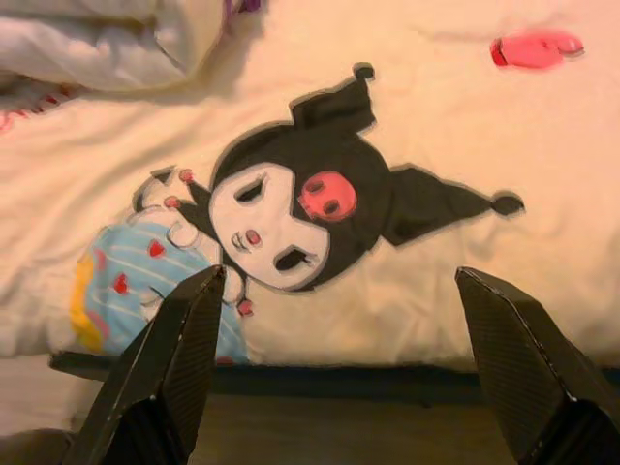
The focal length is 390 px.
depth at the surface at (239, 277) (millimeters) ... 273
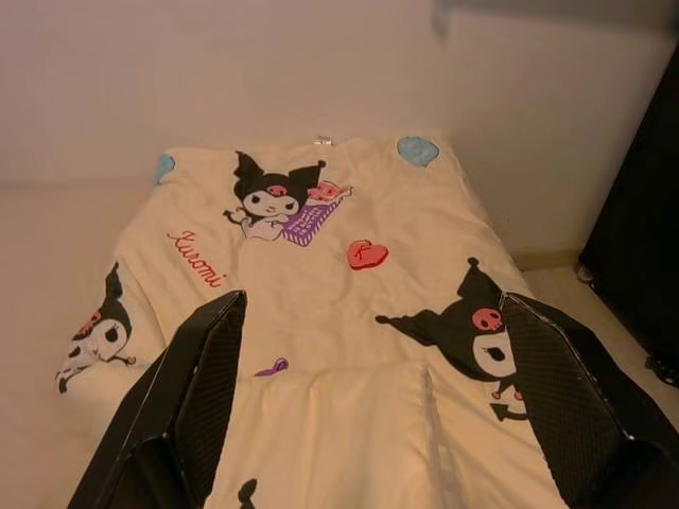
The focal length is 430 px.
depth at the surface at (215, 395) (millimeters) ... 85
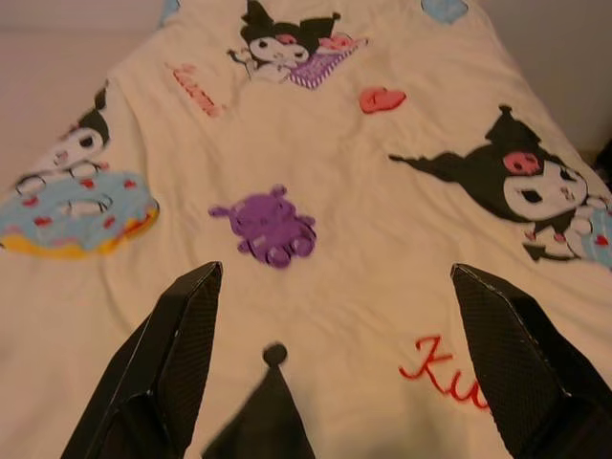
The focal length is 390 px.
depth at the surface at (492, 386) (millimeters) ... 89
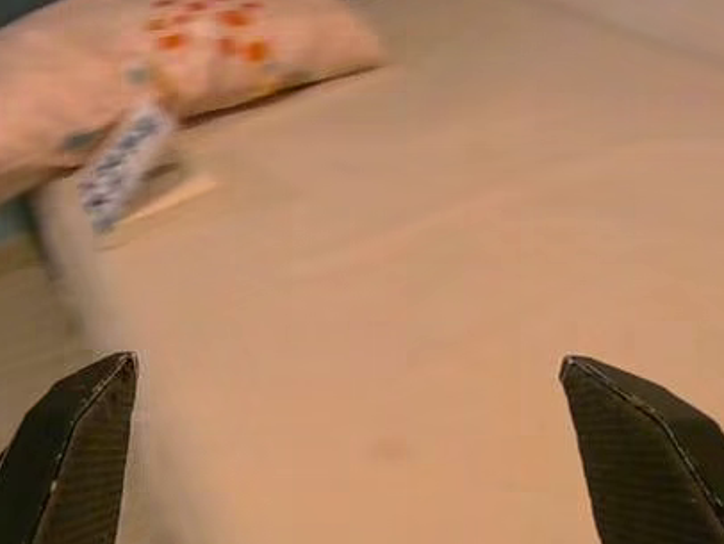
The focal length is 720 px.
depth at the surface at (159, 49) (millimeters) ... 946
